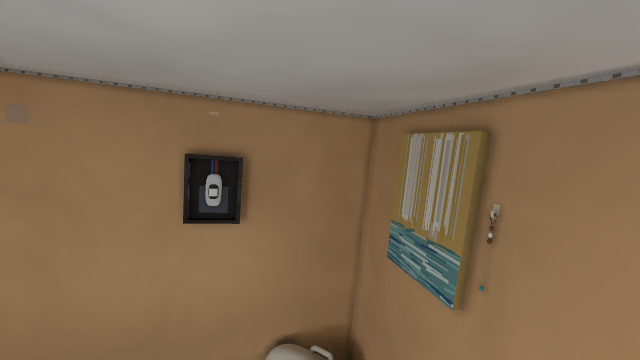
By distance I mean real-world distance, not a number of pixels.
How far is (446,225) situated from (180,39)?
86.4cm

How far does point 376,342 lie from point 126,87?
63.63 inches

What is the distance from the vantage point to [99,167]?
3.680 ft

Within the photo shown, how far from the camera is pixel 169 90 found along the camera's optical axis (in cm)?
114.4

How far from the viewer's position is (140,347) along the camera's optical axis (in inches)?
50.09

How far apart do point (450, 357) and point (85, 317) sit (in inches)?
59.60

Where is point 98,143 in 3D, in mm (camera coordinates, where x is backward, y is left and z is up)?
(-1108, 929, 153)

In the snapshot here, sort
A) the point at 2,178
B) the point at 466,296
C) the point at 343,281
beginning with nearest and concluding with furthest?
the point at 466,296
the point at 2,178
the point at 343,281

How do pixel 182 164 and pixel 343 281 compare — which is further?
pixel 343 281

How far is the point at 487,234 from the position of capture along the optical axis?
2.436ft

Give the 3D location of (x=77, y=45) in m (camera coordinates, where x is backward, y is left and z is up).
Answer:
(-0.633, 0.581, 0.322)

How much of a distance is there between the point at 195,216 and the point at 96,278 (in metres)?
0.502

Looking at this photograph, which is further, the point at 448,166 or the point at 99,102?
the point at 99,102

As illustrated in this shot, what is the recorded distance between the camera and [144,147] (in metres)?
1.156

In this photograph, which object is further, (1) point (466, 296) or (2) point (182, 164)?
(2) point (182, 164)

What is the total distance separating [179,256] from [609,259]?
1.450 meters

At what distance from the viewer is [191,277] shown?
1.289m

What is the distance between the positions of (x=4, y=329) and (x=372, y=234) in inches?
65.51

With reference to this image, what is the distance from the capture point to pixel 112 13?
0.439 m

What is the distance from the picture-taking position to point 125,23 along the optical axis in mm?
476

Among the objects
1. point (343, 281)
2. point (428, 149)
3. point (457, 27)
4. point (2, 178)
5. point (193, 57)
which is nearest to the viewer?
point (457, 27)

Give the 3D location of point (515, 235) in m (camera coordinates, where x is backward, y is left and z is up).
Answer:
(-0.667, -0.493, -0.140)

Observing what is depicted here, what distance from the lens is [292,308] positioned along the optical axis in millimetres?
1460
